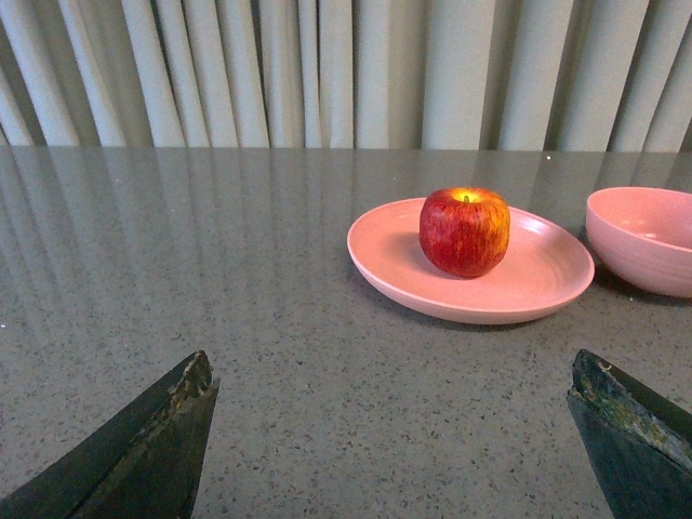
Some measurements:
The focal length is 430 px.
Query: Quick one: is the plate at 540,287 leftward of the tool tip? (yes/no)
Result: No
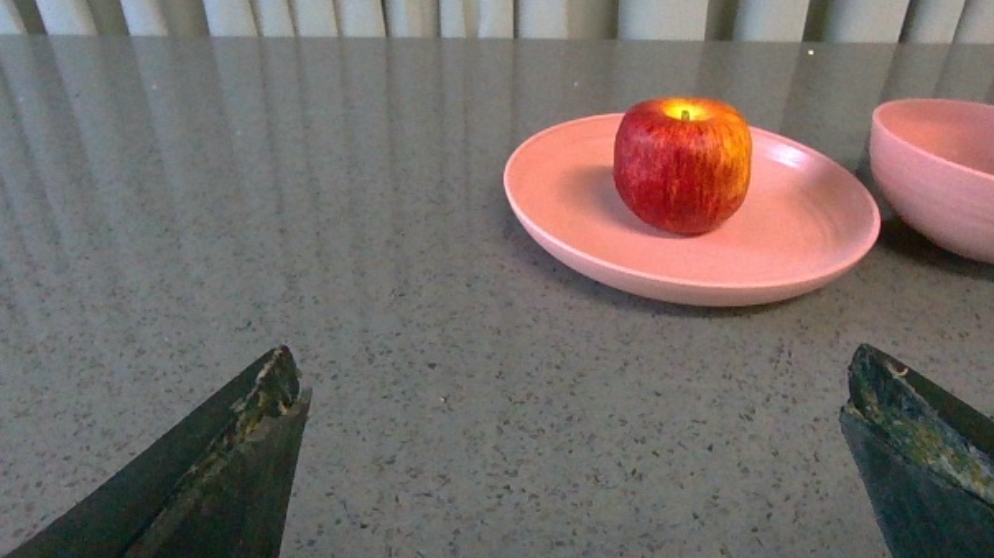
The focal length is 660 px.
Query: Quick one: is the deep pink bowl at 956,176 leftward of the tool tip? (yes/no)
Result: No
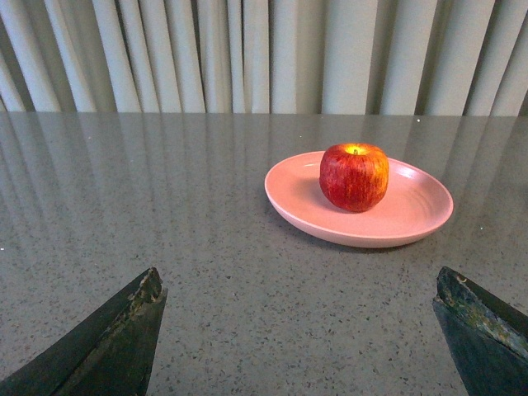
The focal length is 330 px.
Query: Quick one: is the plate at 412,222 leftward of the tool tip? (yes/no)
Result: No
